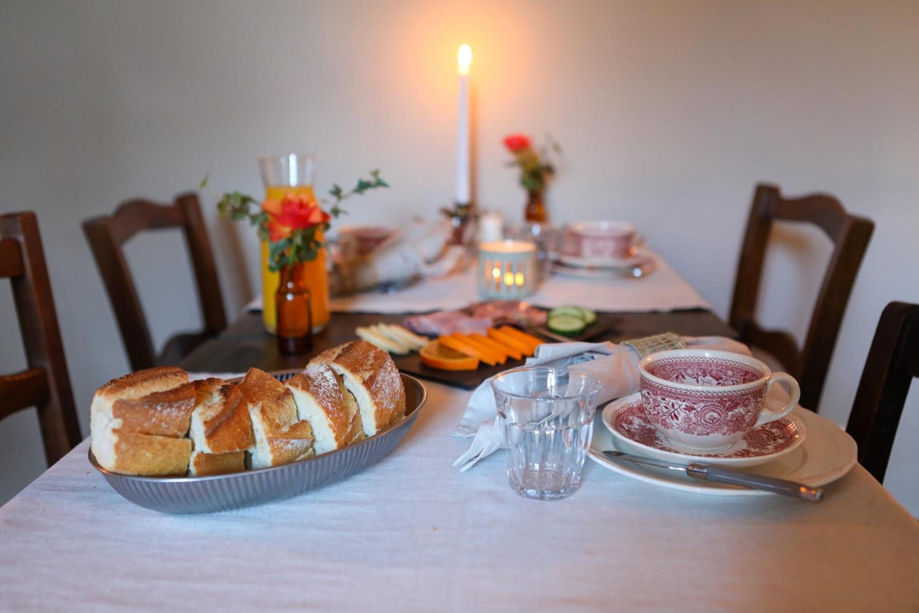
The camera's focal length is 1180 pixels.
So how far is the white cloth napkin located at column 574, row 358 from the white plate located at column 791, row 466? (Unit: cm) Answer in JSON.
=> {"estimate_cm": 25.0}
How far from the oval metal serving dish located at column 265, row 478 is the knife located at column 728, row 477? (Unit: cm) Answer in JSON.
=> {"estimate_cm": 34.8}
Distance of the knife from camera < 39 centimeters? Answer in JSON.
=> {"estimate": false}
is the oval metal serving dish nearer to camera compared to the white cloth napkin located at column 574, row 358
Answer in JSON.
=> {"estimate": true}
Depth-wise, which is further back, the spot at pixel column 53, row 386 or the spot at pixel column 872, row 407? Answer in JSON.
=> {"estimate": "spot at pixel column 53, row 386"}
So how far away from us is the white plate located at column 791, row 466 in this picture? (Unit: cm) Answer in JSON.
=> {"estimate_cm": 94.3}
